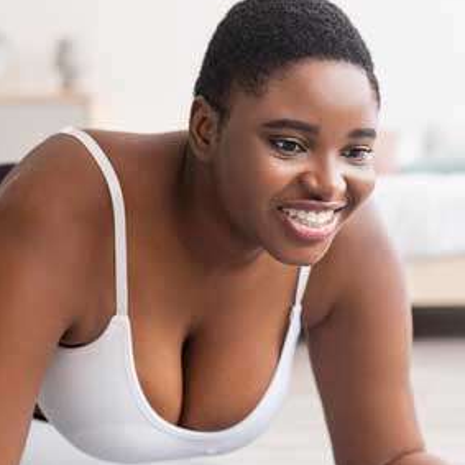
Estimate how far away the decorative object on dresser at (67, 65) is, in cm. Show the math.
Endpoints: (63, 36), (71, 94)
True size ≈ 25.2 cm
Size in the image = √((71 − 63)² + (94 − 36)²) = 59 px
Focal length ≈ 1500 px
Distance from the camera = focal length × true size / size in the image = 1500 × 25.2 / 59 = 640.7 cm
